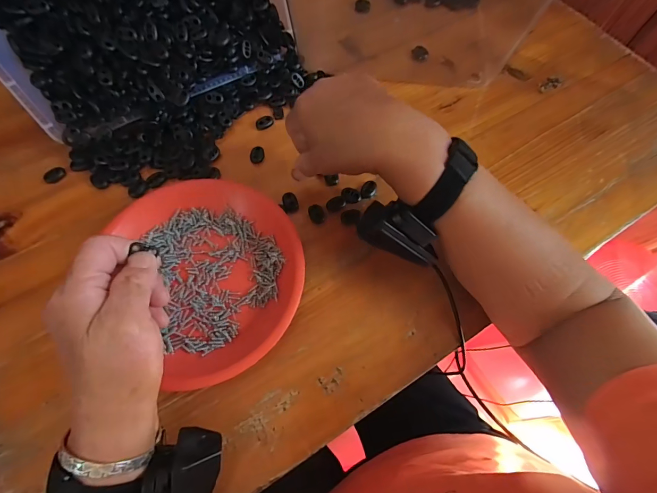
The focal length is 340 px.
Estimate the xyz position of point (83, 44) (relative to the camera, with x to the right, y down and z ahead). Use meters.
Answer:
(-0.250, -0.206, 0.347)

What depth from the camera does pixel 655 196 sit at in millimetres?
379

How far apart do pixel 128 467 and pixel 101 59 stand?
383mm

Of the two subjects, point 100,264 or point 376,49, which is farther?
point 376,49

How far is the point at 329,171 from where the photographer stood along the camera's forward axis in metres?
0.29

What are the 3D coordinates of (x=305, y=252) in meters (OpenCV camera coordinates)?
(-0.023, 0.006, 0.355)

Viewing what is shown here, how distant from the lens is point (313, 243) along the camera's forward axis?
1.170ft

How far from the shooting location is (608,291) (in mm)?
252

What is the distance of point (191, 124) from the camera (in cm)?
39.1

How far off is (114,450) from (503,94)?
526 millimetres

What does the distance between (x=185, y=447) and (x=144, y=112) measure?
0.35m

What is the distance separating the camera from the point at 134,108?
383 mm

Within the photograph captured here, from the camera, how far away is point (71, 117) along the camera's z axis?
1.195 feet

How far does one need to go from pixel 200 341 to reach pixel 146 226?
13.2 cm

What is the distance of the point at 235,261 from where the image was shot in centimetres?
33.8

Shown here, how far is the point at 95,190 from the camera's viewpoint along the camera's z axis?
38.1 cm

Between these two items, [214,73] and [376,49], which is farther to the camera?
[376,49]

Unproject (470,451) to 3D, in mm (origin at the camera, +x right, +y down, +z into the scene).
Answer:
(146, 211, 351)

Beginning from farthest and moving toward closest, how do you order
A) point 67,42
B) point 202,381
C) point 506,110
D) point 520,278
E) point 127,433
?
1. point 506,110
2. point 67,42
3. point 202,381
4. point 520,278
5. point 127,433

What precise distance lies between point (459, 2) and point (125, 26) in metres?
0.45

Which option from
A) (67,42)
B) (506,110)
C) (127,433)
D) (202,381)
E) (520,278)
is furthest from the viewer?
(506,110)

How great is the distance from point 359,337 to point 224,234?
16.9 centimetres
